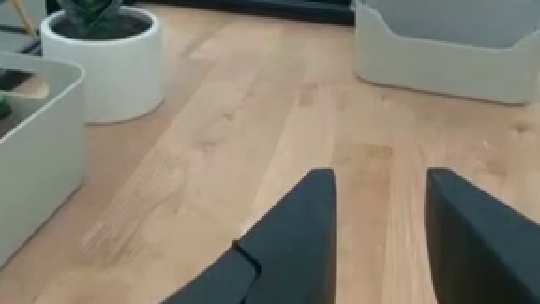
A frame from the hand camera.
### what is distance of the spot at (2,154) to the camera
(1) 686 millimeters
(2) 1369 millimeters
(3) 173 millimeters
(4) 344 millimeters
4

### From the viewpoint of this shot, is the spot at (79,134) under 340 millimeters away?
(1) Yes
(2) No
2

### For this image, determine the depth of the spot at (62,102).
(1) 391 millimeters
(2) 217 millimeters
1

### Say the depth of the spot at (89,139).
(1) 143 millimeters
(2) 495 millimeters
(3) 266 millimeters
2

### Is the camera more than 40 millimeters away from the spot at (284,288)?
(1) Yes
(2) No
1

